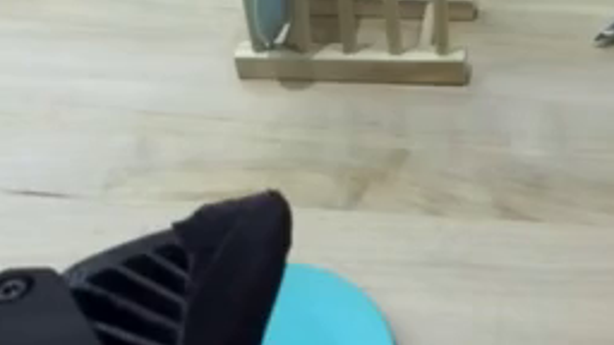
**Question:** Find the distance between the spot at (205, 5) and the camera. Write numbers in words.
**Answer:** Five hundred sixty-five millimetres

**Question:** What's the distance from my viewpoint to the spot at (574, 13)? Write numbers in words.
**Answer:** Five hundred thirteen millimetres

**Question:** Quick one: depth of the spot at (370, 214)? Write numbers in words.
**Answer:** Four hundred seven millimetres

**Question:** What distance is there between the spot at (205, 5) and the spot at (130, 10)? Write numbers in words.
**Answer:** Forty-five millimetres

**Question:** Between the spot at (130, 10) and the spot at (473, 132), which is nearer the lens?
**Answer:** The spot at (473, 132)

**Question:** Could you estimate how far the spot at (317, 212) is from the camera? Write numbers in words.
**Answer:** Four hundred thirteen millimetres

